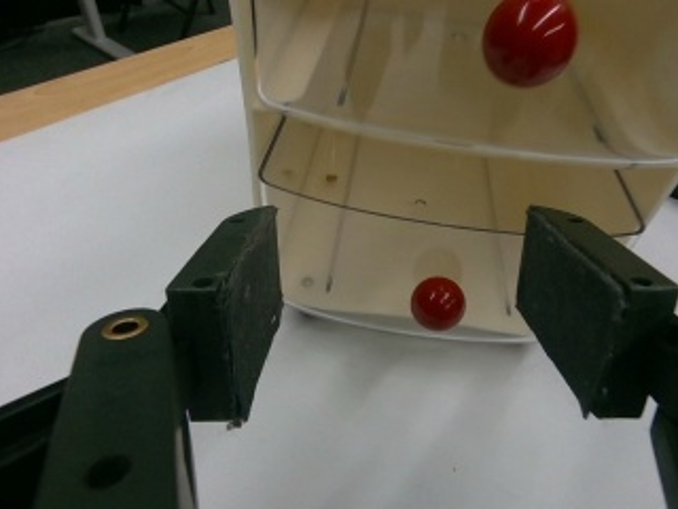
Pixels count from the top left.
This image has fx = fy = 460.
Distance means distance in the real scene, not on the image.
Work out how far point (x=20, y=251) is from point (x=477, y=367). Reply in plain English. Close to 21.5 cm.
Looking at this photo, is point (x=477, y=367) or point (x=308, y=469) farther from where the picture was taken? Reply in plain English. Point (x=477, y=367) is the more distant one.
Which object has the greater depth, point (x=20, y=251) or point (x=87, y=92)? Reply in plain English. The farther one is point (x=87, y=92).
Which of point (x=475, y=474) and point (x=195, y=111) is at the greater distance from the camera? Reply in plain English. Point (x=195, y=111) is more distant.
